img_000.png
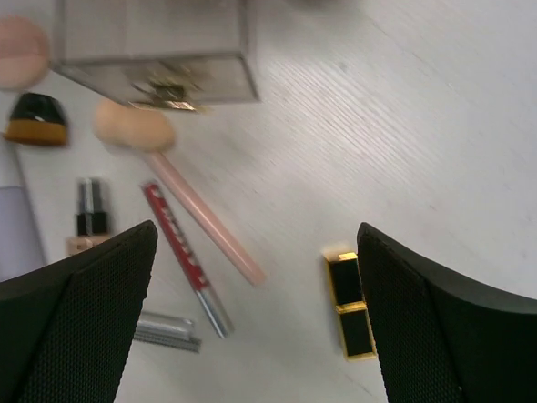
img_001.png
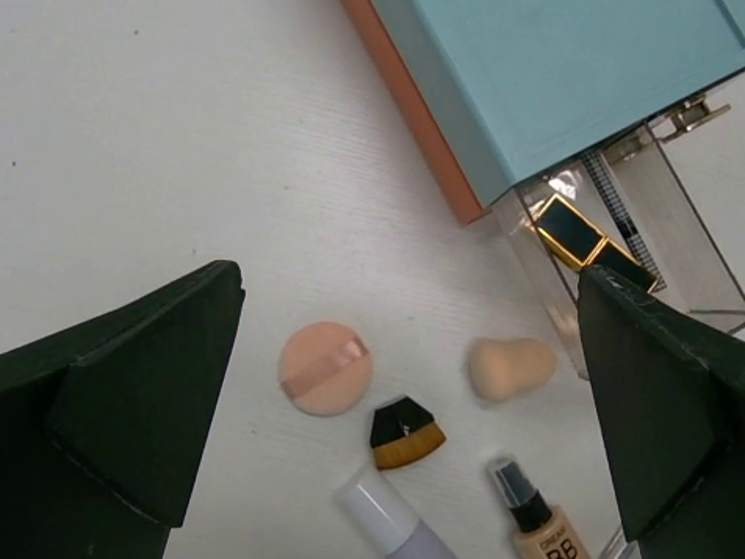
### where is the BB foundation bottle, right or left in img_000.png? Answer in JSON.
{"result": "left"}

